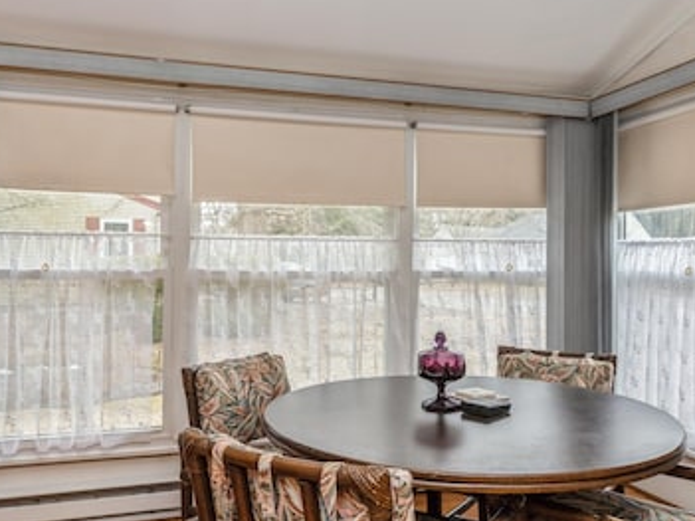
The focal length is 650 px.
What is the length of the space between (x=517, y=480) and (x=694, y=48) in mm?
2695

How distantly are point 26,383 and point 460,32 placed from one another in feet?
9.09

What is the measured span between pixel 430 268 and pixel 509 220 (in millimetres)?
612

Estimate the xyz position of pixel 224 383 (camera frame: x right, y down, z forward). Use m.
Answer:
(-0.49, 0.49, 2.58)

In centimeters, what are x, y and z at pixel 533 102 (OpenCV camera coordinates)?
(108, -92, 385)

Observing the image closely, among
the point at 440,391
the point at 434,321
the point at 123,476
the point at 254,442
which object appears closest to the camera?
the point at 440,391

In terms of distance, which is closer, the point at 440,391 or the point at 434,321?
the point at 440,391

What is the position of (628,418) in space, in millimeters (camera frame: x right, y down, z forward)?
(923, 522, 2177)

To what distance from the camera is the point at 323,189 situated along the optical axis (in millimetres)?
3590

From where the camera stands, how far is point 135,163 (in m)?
3.26

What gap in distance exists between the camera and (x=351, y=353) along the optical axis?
3.67 meters

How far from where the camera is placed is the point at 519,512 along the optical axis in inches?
72.1

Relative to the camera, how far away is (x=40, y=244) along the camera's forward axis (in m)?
3.14

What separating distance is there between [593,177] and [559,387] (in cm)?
178

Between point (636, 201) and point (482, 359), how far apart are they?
1260mm

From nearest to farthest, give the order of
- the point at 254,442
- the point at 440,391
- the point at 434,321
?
the point at 440,391
the point at 254,442
the point at 434,321

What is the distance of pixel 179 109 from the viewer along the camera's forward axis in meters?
3.36

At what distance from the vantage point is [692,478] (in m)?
2.11

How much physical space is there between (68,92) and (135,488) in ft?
6.53

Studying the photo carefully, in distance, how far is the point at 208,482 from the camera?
1.46 m

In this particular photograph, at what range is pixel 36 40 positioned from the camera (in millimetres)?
3022

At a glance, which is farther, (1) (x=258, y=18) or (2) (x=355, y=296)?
(2) (x=355, y=296)
